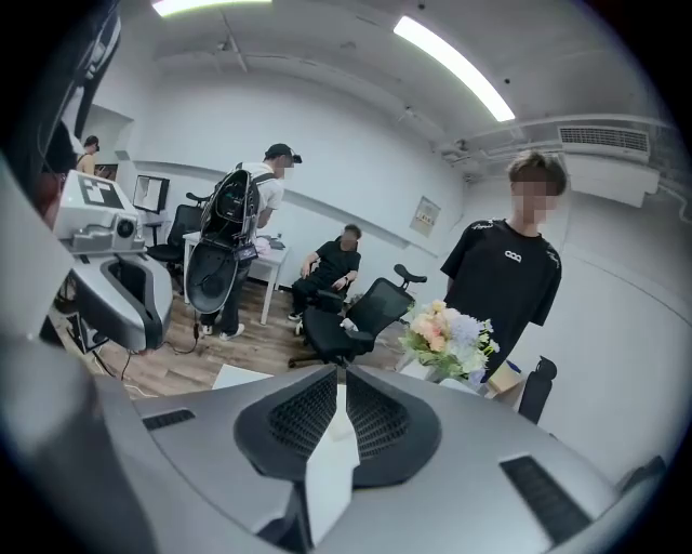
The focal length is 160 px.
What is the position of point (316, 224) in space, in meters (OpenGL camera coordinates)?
(-0.351, 0.843, -2.236)

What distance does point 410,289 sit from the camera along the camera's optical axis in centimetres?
271.6

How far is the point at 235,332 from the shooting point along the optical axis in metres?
1.343

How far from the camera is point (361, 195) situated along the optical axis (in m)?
2.125

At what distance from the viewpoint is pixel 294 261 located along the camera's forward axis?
237.9cm

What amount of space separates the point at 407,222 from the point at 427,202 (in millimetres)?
498

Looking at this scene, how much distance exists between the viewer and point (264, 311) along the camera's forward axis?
5.301ft

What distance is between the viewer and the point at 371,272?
265.1 cm

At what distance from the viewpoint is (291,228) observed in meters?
2.199

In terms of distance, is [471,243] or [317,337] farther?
[317,337]

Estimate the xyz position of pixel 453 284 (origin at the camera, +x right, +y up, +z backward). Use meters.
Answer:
(0.506, -0.001, -0.654)

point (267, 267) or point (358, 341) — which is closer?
point (358, 341)

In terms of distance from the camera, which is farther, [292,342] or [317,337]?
[292,342]

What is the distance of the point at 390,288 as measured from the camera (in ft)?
4.894

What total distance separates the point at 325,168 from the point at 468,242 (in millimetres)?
2027

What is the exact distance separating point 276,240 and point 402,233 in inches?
73.46

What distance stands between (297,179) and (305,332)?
1907 millimetres
